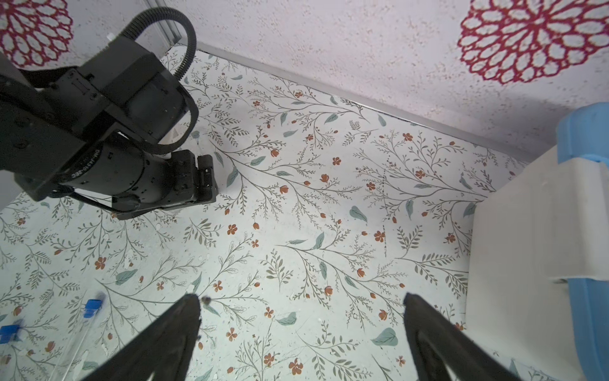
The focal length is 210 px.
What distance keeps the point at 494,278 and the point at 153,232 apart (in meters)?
0.48

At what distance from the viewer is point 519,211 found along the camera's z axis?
24.1 cm

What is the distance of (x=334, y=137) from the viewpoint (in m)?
0.41

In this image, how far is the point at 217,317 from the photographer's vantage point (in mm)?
296

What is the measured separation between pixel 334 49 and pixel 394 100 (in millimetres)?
160

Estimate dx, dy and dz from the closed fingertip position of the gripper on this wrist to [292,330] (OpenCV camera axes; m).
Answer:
(-0.012, 0.134, 0.192)

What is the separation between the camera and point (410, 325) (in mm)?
90

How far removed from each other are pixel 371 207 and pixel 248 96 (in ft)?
1.11

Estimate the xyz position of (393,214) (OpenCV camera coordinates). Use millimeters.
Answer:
(148, 46, 347)

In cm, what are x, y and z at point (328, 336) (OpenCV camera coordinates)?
(3.4, 18.9, 28.3)

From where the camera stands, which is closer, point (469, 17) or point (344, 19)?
point (469, 17)

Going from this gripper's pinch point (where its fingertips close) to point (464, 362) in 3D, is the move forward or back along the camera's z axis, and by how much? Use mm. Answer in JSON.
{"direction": "back", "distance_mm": 33}

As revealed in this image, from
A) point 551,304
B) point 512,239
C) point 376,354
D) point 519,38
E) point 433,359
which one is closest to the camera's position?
point 433,359

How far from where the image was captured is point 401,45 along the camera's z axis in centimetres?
37.3

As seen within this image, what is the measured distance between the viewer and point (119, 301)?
0.31m

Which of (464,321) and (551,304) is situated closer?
(551,304)

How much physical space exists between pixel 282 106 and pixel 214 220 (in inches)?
9.97

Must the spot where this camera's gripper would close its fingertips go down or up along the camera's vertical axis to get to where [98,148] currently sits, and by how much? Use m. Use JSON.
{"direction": "up", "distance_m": 0.078}

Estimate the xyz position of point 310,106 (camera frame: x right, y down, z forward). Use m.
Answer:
(0.018, -0.155, 0.448)

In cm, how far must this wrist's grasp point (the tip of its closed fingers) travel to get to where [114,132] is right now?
20.5

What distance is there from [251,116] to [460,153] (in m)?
0.41

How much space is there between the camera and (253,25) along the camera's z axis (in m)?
0.47

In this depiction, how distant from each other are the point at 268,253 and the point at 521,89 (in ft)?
1.56

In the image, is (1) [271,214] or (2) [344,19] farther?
(2) [344,19]

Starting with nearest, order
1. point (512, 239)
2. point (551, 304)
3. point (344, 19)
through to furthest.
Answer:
point (551, 304) < point (512, 239) < point (344, 19)

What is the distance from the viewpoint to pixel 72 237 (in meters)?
0.35

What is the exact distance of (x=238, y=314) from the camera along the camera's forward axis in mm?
297
